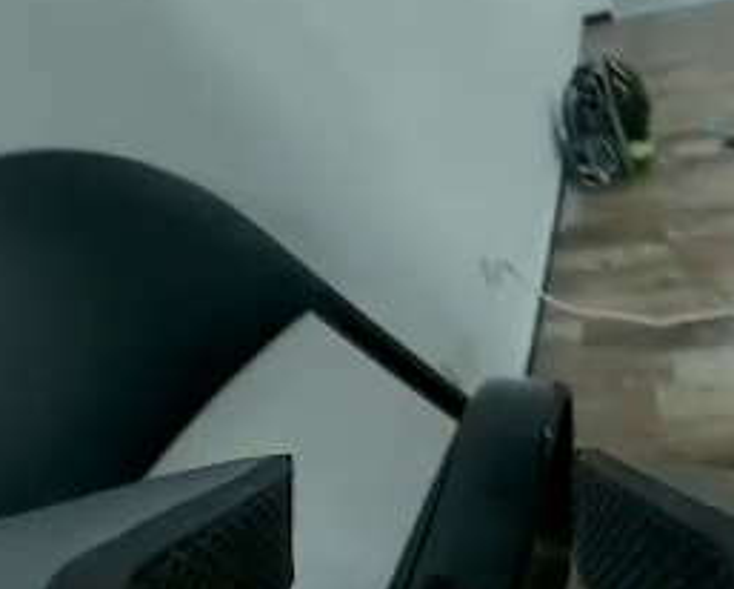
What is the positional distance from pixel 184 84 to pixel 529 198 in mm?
918

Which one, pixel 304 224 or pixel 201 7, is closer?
pixel 201 7

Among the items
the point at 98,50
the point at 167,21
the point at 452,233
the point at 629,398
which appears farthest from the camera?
the point at 629,398

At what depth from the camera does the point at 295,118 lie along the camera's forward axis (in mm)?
385

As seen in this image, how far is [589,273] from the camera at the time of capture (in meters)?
1.055

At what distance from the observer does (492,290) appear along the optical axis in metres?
0.794

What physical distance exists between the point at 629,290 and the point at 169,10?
1074 millimetres

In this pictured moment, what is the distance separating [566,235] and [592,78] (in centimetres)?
59.6

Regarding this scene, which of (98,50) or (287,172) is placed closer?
(98,50)

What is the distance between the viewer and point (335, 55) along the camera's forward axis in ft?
1.392

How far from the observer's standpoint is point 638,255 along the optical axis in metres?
1.015

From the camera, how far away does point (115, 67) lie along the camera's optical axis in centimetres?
24.6

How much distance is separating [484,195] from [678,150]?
1064mm

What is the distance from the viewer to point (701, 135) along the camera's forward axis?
1241mm

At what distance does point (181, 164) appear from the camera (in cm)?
29.2

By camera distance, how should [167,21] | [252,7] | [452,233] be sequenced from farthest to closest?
[452,233], [252,7], [167,21]

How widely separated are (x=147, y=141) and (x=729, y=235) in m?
1.279

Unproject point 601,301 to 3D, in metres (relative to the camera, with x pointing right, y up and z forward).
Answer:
(0.580, -0.027, 0.973)

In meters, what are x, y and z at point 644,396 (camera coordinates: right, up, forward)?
(0.550, -0.219, 0.754)

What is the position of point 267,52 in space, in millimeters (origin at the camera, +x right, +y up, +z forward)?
(-95, 213, 352)

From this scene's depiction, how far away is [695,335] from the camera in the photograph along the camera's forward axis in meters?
0.778

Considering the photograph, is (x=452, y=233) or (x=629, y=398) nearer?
(x=452, y=233)

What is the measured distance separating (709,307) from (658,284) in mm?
143
